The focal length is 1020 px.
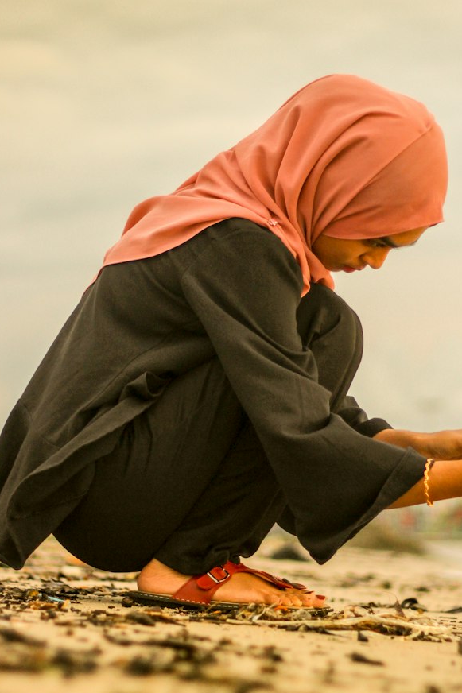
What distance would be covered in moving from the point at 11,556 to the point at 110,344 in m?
0.59

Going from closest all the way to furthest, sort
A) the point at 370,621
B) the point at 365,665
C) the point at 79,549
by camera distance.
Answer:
the point at 365,665
the point at 370,621
the point at 79,549

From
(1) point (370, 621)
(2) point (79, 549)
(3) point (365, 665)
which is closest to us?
(3) point (365, 665)

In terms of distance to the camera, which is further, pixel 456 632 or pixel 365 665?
pixel 456 632

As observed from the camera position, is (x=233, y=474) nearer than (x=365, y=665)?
No

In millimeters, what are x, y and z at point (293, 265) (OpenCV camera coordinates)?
(160, -208, 2618)

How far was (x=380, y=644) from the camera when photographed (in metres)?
2.12

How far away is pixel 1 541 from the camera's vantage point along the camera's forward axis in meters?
2.56

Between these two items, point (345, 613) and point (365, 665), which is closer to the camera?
point (365, 665)

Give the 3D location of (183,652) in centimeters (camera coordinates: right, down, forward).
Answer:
(-8, 50, 166)

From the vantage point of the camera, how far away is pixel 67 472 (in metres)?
2.49

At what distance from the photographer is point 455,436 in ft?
9.35

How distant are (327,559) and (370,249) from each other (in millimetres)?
981

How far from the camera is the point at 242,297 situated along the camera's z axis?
252 cm

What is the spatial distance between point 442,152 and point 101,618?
1.65m

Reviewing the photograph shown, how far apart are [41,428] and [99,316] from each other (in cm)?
33

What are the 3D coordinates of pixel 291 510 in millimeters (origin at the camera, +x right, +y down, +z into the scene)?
(157, 426, 2627)

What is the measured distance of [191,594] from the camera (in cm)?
271

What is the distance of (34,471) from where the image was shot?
2452mm

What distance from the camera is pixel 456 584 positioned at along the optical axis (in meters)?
7.18

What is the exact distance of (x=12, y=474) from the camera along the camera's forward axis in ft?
8.74

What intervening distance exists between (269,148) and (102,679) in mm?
1763

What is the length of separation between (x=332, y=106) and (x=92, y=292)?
2.78 feet
